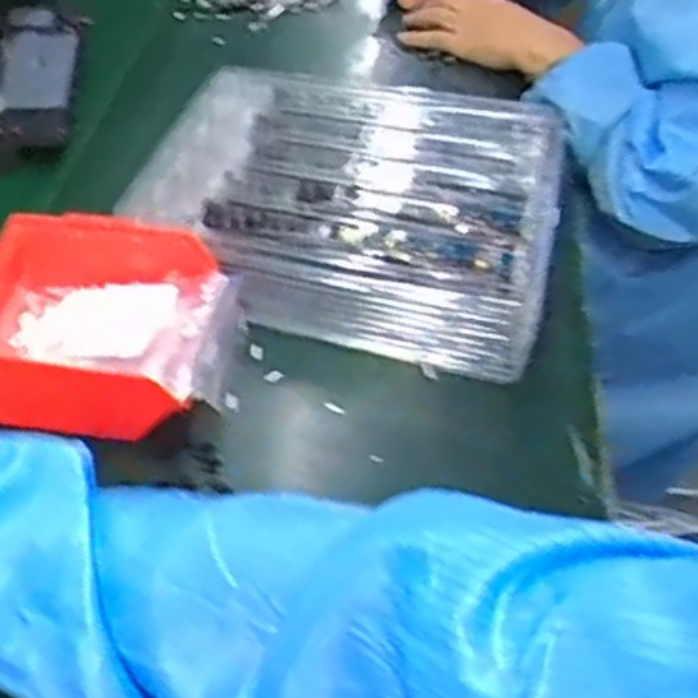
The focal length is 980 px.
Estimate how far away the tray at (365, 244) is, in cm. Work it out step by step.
Opposite edges: (113, 208), (546, 287)
Physical size ≈ 31.3 cm
Apparent size = √((546 - 113)² + (287 - 208)²) = 440 px
Distance = focal length · physical size / apparent size = 980 · 31.3 / 440 = 69.7 cm
